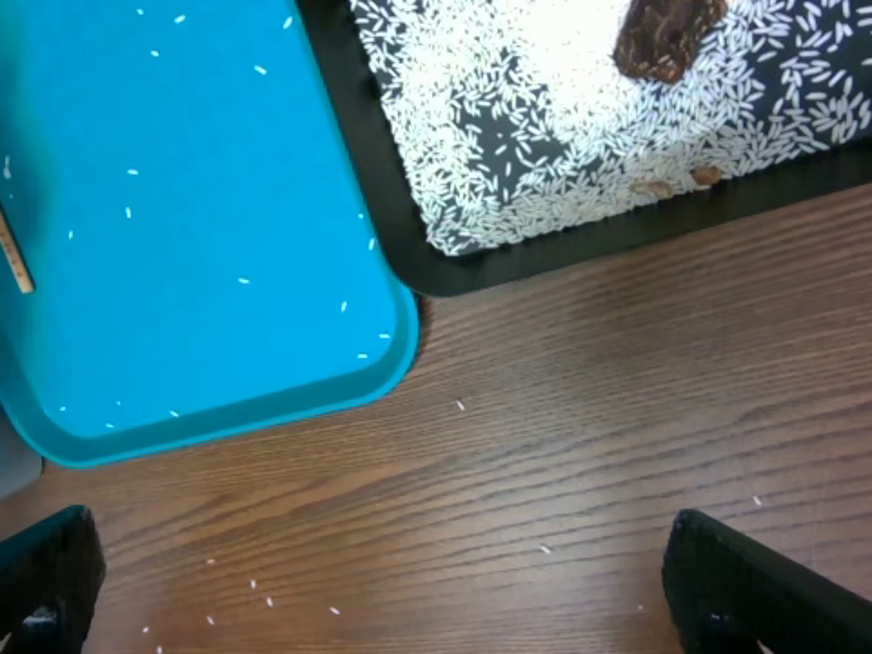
the teal tray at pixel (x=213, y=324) left-right relation to gripper = left
forward gap from the fingertips along the gripper's pointing direction to the teal tray (m) = 0.236
